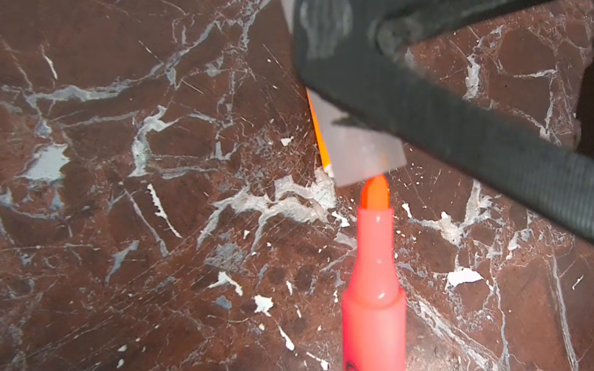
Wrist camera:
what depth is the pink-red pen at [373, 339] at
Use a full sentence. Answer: The distance between the lens and the pink-red pen at [373, 339] is 2.9 inches.
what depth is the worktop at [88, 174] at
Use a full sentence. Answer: From where the picture was taken, the worktop at [88, 174] is about 8.4 inches away.
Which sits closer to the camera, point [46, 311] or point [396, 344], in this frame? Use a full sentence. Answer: Comparing point [46, 311] and point [396, 344], the smaller distance from the camera belongs to point [396, 344].
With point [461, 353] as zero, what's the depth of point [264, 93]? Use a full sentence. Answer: Point [264, 93] is farther from the camera than point [461, 353] by 1.6 inches.
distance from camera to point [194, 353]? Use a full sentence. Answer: The scene depth at point [194, 353] is 7.5 inches.
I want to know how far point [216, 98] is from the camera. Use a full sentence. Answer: In this image, the depth of point [216, 98] is roughly 9.5 inches.
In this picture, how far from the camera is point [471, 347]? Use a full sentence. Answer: The distance between the lens and point [471, 347] is 8.2 inches.
